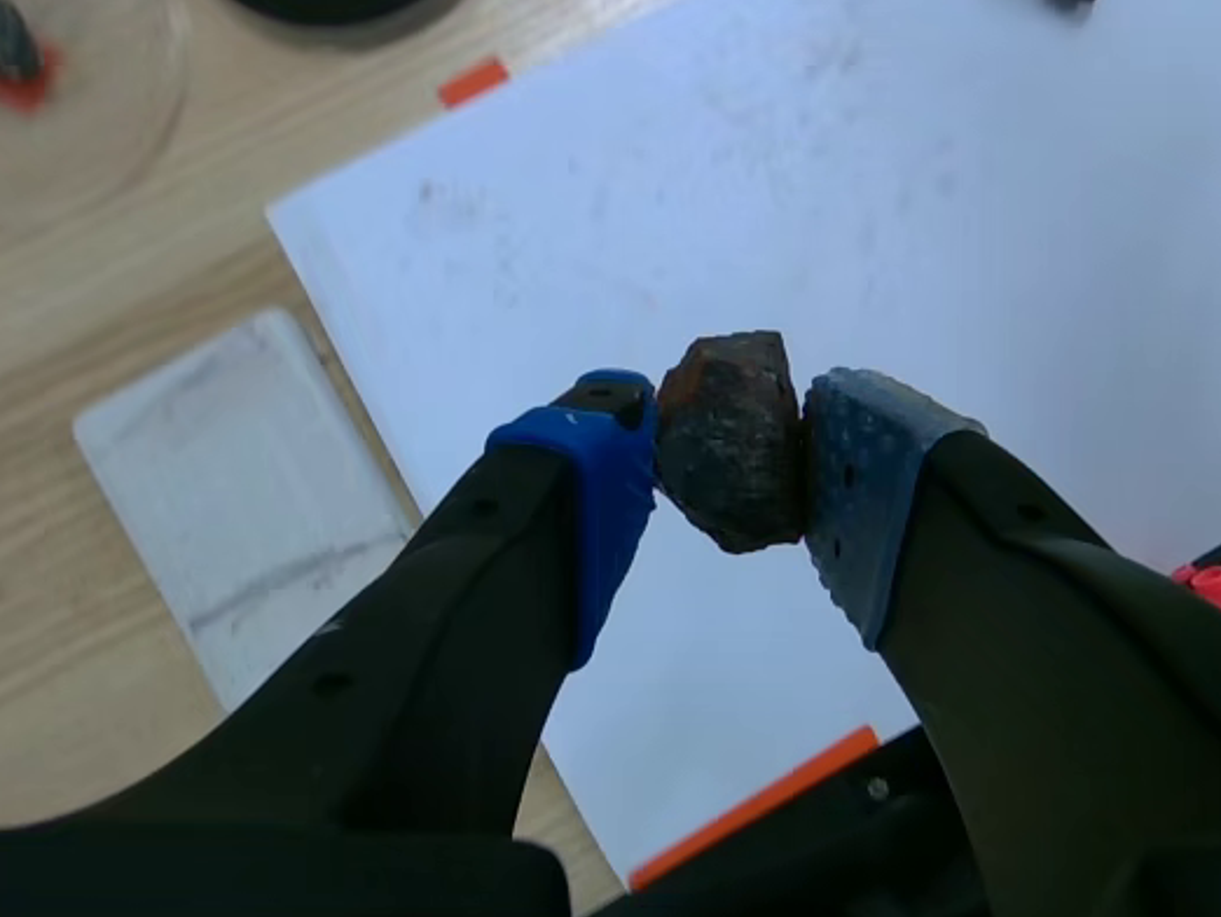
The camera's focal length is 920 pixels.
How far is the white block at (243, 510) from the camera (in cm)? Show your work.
True size ~ 6.2 cm
Edge pixels: (145, 567), (364, 442)
Size in the image = sqrt((364 - 145)**2 + (567 - 442)**2) = 252 px
Depth = focal length * true size / size in the image = 920 * 6.2 / 252 = 22.6 cm
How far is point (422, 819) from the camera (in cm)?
7.8
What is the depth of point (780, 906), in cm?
24.1
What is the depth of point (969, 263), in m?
0.258
